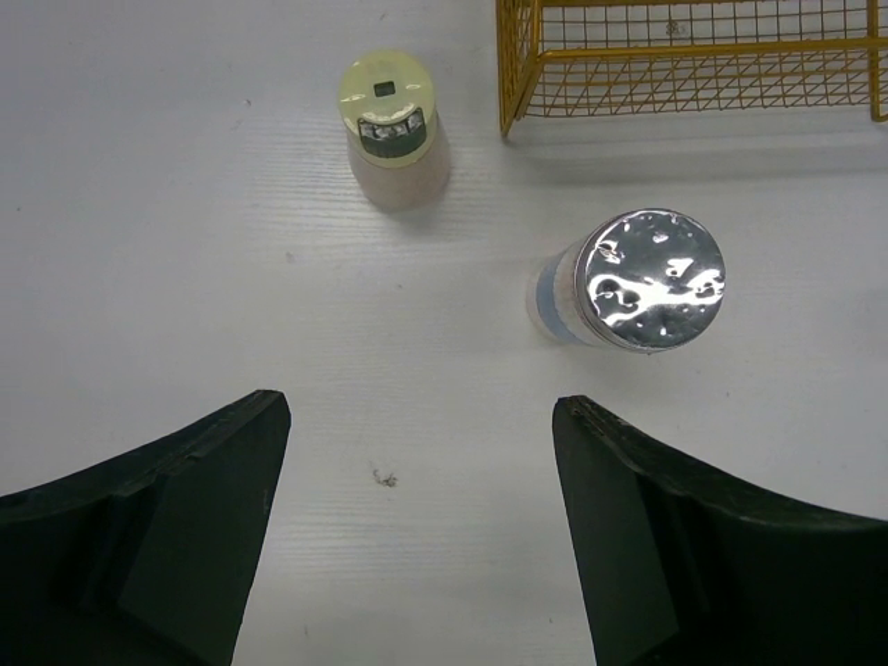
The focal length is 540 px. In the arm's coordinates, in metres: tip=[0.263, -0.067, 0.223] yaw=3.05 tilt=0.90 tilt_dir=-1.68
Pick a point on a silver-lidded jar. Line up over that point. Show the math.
Silver-lidded jar: pixel (640, 285)
Where the gripper would land: (421, 373)
Error right in the picture ≈ 0.086 m
Error up in the picture ≈ 0.041 m
Picture right, in the arm's axes = (cos(yaw), sin(yaw)) = (cos(3.05), sin(3.05)) = (-0.996, 0.091)
Picture up, in the arm's axes = (-sin(yaw), cos(yaw)) = (-0.091, -0.996)
Move = error right * picture right + error up * picture up = 0.086 * (-0.996, 0.091) + 0.041 * (-0.091, -0.996) = (-0.089, -0.033) m
New position = tip + move = (0.263, -0.067) + (-0.089, -0.033) = (0.174, -0.100) m
Length of the move = sqrt((-0.089)^2 + (-0.033)^2) = 0.095 m
Lined up before the move (within 0.02 m)? 0.095 >= 0.02, so no
